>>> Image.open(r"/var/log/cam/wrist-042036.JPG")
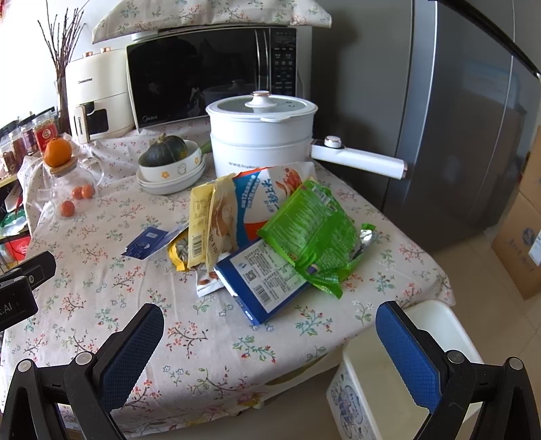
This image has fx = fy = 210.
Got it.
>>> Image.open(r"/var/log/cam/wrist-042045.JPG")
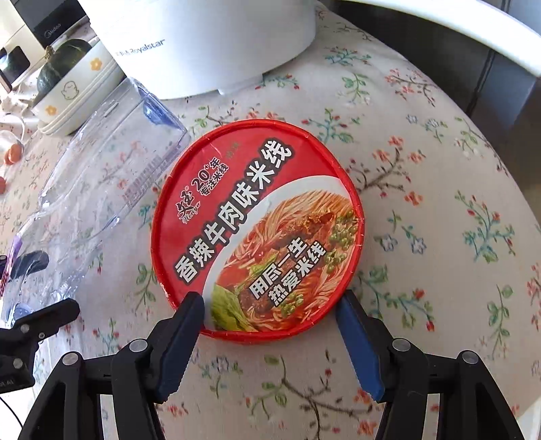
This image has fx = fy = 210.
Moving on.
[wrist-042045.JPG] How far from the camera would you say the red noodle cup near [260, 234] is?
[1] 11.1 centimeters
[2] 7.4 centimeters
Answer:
1
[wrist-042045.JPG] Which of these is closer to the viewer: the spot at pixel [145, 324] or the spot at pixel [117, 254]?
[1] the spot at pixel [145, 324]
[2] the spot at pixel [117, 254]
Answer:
1
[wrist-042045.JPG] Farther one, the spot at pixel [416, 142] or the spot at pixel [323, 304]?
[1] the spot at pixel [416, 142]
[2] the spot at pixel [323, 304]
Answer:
1
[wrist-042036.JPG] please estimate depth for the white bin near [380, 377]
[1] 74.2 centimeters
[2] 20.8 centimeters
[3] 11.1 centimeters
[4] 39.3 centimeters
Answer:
4
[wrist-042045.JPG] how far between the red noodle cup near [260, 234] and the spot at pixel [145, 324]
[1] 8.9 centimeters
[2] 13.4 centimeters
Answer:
1
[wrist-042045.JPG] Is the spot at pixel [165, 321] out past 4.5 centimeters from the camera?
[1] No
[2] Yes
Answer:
2
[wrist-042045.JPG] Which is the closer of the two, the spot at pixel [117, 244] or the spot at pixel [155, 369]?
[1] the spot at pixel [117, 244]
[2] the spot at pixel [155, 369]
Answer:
2
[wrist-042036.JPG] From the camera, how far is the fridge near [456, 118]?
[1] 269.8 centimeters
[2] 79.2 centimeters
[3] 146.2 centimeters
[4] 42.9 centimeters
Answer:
4
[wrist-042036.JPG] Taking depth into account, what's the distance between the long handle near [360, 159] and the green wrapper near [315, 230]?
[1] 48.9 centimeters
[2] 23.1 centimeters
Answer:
2
